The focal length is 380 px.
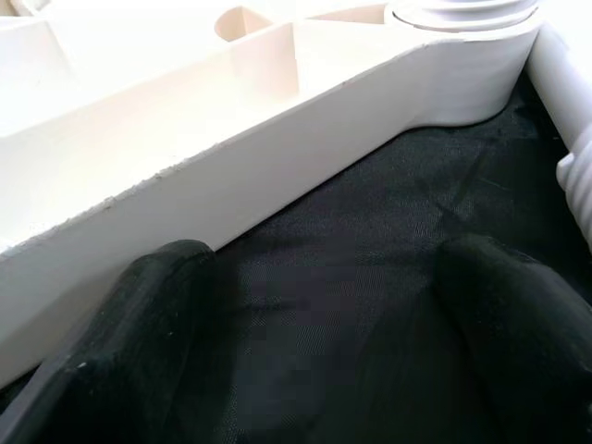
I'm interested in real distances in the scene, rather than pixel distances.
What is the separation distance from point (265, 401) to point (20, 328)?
0.053 meters

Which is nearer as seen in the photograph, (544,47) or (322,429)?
(322,429)

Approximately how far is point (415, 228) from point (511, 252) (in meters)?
0.035

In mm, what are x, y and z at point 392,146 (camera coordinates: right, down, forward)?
(35, -25, 134)

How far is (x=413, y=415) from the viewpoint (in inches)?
3.06

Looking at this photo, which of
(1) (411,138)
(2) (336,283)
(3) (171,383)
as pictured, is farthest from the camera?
(1) (411,138)

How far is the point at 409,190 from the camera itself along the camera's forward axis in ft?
0.397

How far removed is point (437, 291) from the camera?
0.094 m

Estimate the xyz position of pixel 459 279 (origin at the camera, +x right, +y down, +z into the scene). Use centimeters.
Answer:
(3.6, 1.4, 8.3)

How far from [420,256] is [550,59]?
3.01 inches

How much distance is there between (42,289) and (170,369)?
1.22 inches

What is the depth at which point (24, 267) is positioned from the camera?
69mm

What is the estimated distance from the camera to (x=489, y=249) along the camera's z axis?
0.261 feet

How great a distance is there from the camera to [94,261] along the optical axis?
3.08 inches

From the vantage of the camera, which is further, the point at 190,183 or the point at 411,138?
the point at 411,138

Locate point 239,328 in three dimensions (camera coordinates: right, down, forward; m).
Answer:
(-0.014, 0.028, 0.094)

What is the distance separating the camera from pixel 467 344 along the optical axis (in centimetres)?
8.7

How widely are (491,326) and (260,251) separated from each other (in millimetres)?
62

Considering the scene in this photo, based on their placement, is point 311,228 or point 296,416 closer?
point 296,416

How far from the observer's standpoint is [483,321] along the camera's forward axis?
0.075 meters

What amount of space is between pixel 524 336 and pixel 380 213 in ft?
0.189

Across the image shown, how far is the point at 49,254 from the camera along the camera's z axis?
0.071m

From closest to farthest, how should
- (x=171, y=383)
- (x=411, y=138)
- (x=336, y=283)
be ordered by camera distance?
(x=171, y=383) < (x=336, y=283) < (x=411, y=138)
